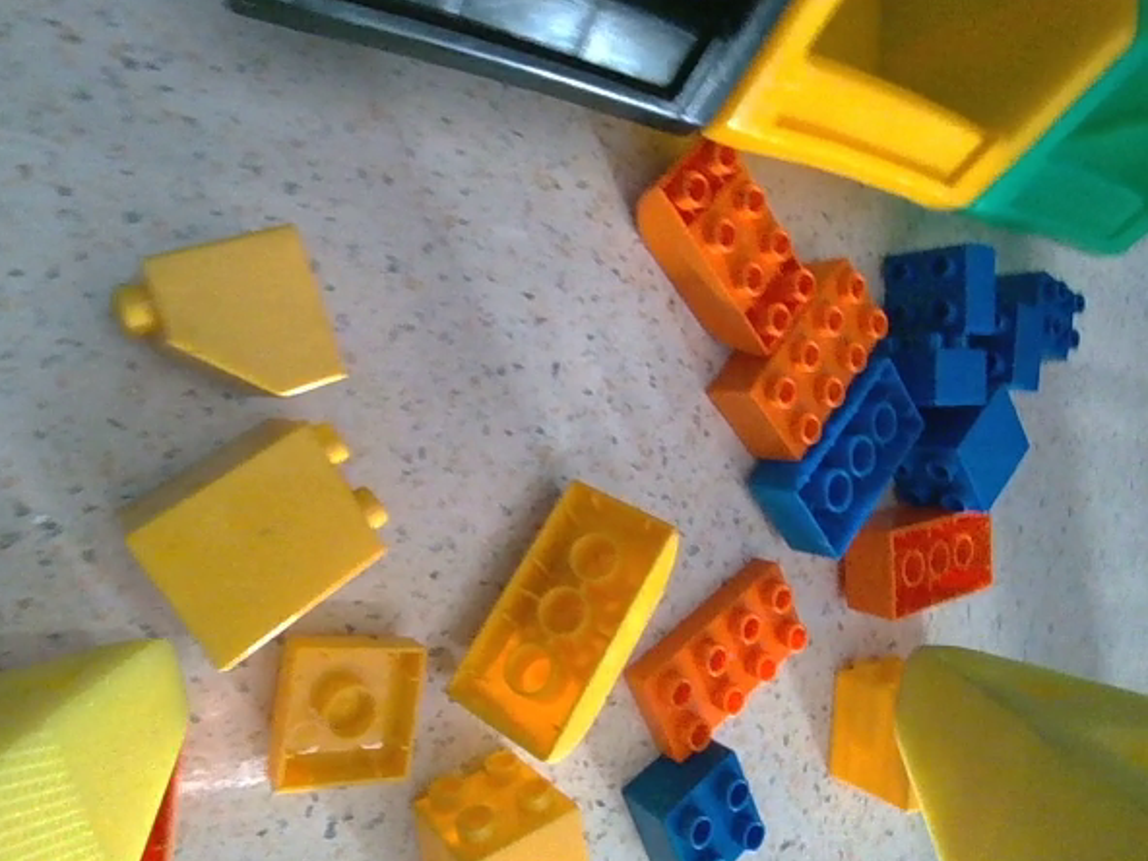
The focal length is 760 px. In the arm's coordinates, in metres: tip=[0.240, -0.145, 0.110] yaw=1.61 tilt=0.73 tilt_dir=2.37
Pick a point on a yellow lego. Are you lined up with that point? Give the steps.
Yellow lego: pixel (262, 530)
Spot straight below the gripper: (352, 576)
Offset right in the picture ≈ -0.018 m
Offset up in the picture ≈ 0.011 m
Picture right, in the arm's axes = (cos(yaw), sin(yaw)) = (cos(1.61), sin(1.61)) = (-0.039, 0.999)
Picture up, in the arm's axes = (-sin(yaw), cos(yaw)) = (-0.999, -0.039)
Move = offset right * picture right + offset up * picture up = -0.018 * (-0.039, 0.999) + 0.011 * (-0.999, -0.039) = (-0.010, -0.018) m
Target = tip + move = (0.240, -0.145) + (-0.010, -0.018) = (0.230, -0.163) m
Length of the move = sqrt((-0.010)^2 + (-0.018)^2) = 0.021 m
Lined up (within 0.02 m)? 0.021 >= 0.02, so no
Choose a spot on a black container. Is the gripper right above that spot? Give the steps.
Black container: pixel (633, 28)
Spot straight below the gripper: (352, 576)
Offset right in the picture ≈ 0.063 m
Offset up in the picture ≈ 0.123 m
Picture right, in the arm's axes = (cos(yaw), sin(yaw)) = (cos(1.61), sin(1.61)) = (-0.039, 0.999)
Picture up, in the arm's axes = (-sin(yaw), cos(yaw)) = (-0.999, -0.039)
Move = offset right * picture right + offset up * picture up = 0.063 * (-0.039, 0.999) + 0.123 * (-0.999, -0.039) = (-0.125, 0.058) m
Target = tip + move = (0.240, -0.145) + (-0.125, 0.058) = (0.115, -0.087) m
Length of the move = sqrt((-0.125)^2 + 0.058^2) = 0.138 m
Lined up (within 0.02 m)? 0.138 >= 0.02, so no
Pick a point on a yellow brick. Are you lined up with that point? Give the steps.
Yellow brick: pixel (499, 817)
Spot straight below the gripper: (352, 576)
Offset right in the picture ≈ 0.039 m
Offset up in the picture ≈ -0.065 m
Picture right, in the arm's axes = (cos(yaw), sin(yaw)) = (cos(1.61), sin(1.61)) = (-0.039, 0.999)
Picture up, in the arm's axes = (-sin(yaw), cos(yaw)) = (-0.999, -0.039)
Move = offset right * picture right + offset up * picture up = 0.039 * (-0.039, 0.999) + (-0.065) * (-0.999, -0.039) = (0.063, 0.041) m
Target = tip + move = (0.240, -0.145) + (0.063, 0.041) = (0.303, -0.104) m
Length of the move = sqrt(0.063^2 + 0.041^2) = 0.075 m
Lined up (within 0.02 m)? 0.075 >= 0.02, so no
